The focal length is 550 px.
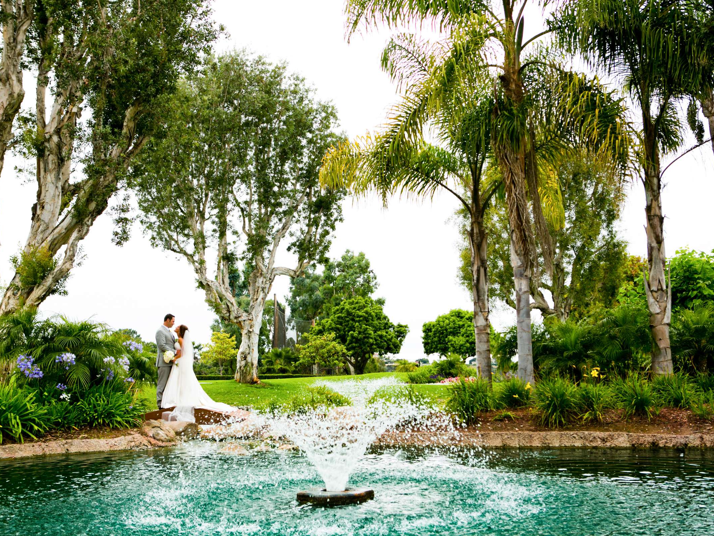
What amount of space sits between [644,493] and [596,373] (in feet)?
19.7

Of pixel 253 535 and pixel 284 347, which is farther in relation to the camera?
pixel 284 347

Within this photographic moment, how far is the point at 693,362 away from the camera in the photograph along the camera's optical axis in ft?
37.2

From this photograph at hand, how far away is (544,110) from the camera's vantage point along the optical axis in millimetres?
11196

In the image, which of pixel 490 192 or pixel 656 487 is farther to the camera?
pixel 490 192

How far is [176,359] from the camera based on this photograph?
37.9 feet

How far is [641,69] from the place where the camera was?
10.7 metres

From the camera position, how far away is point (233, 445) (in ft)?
30.0

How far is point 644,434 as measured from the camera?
8.47 meters

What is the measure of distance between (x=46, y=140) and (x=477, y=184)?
461 inches

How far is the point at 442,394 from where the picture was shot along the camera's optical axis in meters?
12.1

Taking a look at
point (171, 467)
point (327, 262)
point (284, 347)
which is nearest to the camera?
point (171, 467)

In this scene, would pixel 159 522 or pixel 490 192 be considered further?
pixel 490 192

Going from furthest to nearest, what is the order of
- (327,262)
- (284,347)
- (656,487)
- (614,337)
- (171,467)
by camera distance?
(284,347) → (327,262) → (614,337) → (171,467) → (656,487)

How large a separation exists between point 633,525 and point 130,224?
1781cm

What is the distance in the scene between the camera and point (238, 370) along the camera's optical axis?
72.5 feet

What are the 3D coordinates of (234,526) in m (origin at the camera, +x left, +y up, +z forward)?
(1.02, -2.13, 4.50)

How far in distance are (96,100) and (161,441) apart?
1071 centimetres

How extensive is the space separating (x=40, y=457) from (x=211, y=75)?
18364 millimetres

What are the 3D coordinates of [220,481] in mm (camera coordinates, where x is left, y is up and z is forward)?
(1572, -2460, 6274)

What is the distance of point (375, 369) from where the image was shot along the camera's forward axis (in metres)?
39.2

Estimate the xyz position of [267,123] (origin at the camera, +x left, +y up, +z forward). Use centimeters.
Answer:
(378, 607, 2294)

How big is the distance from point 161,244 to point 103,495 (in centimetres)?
1798
